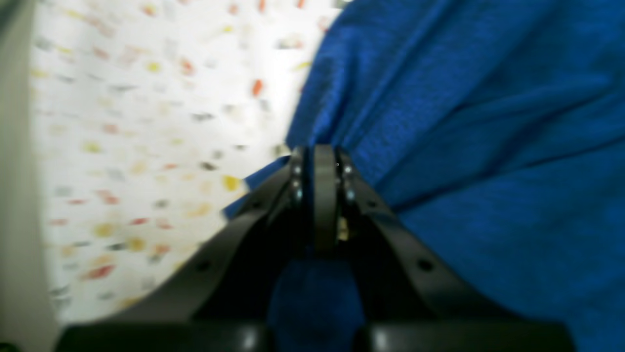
Along the camera's viewing axis, the spot at [168, 166] is 0.20 meters out.
The spot at [194, 52] sits 0.20 meters from the camera.
Along the optical axis, the spot at [13, 35] is offset behind the spot at [90, 215] by 0.04 meters.
The image puts the spot at [222, 60] at a depth of 0.19 meters.
